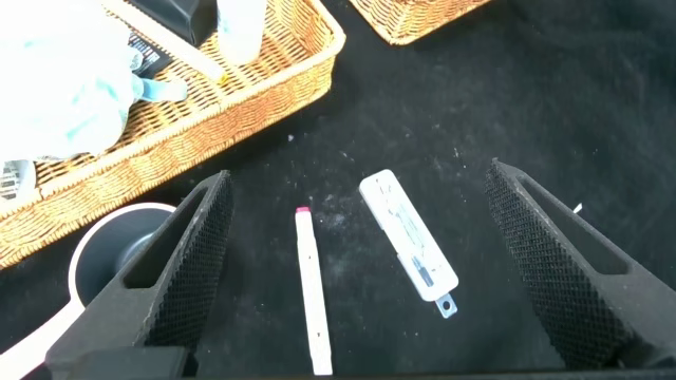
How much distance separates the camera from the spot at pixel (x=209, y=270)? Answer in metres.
0.099 metres or so.
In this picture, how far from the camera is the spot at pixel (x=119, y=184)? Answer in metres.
It's roughly 0.267 metres from the lens.
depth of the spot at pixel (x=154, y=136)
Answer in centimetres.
Its depth is about 24.9 centimetres.
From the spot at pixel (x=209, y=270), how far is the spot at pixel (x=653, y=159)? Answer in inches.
Best guess: 21.2 inches.
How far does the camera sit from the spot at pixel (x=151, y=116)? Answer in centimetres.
Somewhere near 31.7 centimetres.
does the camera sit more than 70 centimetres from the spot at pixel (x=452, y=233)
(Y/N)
N
